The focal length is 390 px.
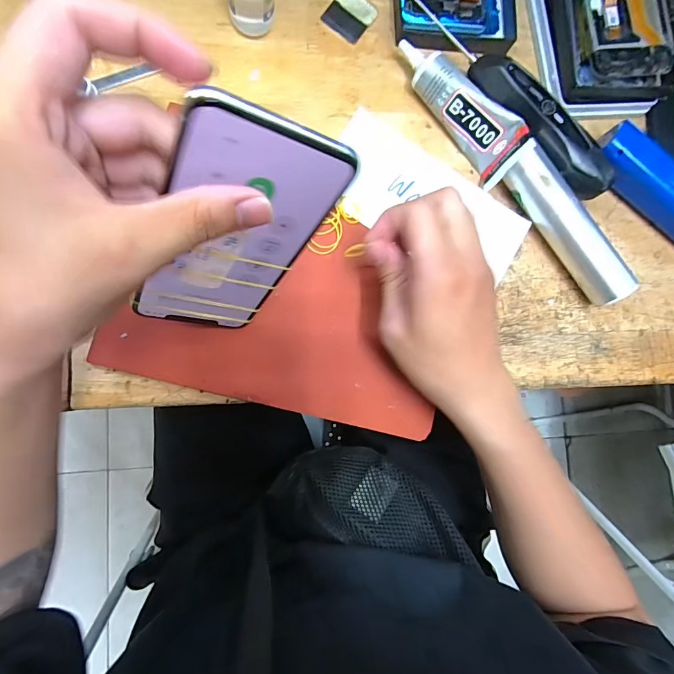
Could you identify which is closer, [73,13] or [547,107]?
[73,13]

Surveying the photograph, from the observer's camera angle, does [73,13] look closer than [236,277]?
Yes

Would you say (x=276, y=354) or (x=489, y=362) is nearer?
(x=489, y=362)

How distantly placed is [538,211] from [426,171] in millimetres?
96

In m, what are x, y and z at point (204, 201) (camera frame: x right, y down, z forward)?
(-0.053, -0.054, 0.157)

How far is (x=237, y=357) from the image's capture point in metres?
0.274

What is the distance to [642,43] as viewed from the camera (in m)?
0.336

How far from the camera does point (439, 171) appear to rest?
12.94 inches

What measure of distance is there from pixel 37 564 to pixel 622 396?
1389 millimetres

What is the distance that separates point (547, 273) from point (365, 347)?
17.4 centimetres

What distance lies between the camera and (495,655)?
0.809 feet

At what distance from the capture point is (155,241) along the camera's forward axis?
0.149 m

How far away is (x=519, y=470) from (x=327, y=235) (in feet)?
0.715

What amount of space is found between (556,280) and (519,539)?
0.701 ft

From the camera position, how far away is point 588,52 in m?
0.335

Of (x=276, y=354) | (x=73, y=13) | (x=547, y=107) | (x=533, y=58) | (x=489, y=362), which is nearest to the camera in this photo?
(x=73, y=13)

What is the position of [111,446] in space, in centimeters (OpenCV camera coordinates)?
(-55.1, 26.8, 93.6)

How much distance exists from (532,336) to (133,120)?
0.313 meters

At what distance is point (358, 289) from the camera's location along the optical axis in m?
0.301

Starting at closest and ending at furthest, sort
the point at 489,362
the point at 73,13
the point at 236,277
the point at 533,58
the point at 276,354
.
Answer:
the point at 73,13, the point at 236,277, the point at 489,362, the point at 276,354, the point at 533,58

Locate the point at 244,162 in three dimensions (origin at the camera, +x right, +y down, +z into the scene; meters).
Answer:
(-0.039, -0.072, 0.163)

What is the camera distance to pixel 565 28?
1.121ft

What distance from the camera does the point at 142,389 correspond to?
0.272 meters
